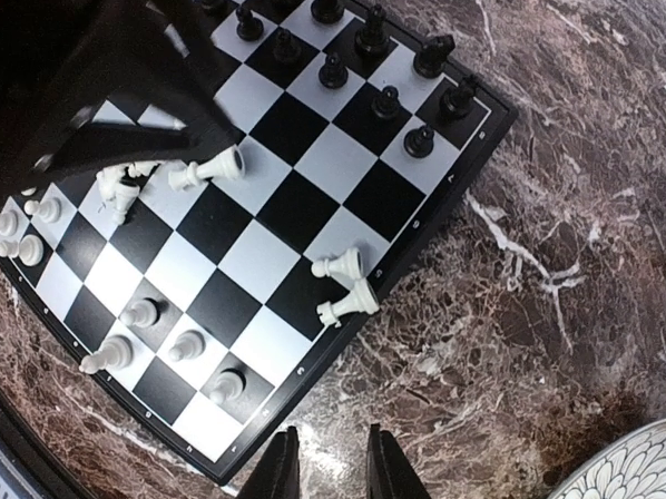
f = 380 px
What is the depth value of the point at (480, 38)?
21.0 cm
Tell me how far it is between the point at (644, 428) and the point at (458, 118).
22.4 cm
How much is the distance from the point at (565, 433) to the point at (480, 38)?
26.9 cm
Depth to the point at (79, 250), please.
19.5 cm
